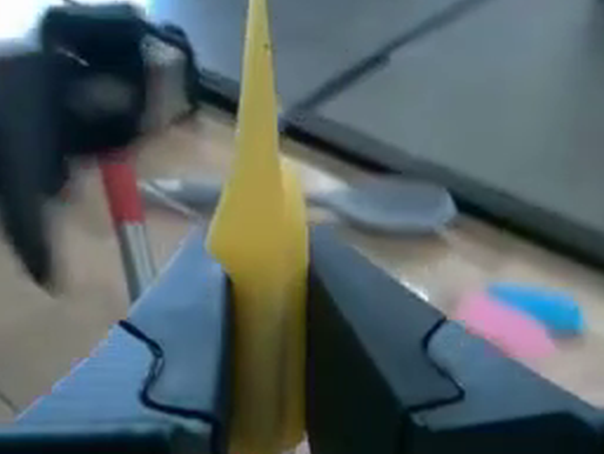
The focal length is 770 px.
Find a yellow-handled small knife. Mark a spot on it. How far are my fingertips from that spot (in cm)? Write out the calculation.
Where the fingertips would meet: at (274, 267), depth ≈ 10.9 cm
Yellow-handled small knife: at (259, 271), depth ≈ 9.2 cm
Ahead = object depth - fingertip depth = 9.2 - 10.9 = -1.7 cm
Right of the fingertips ≈ -0.3 cm
Down from the fingertips ≈ -0.2 cm
Straight-line distance = √(ahead² + right² + down²) = √((-1.7)² + (-0.3)² + (-0.2)²) = 1.7 cm
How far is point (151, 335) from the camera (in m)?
0.074
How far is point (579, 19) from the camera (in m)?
2.796
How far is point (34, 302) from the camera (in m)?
0.554
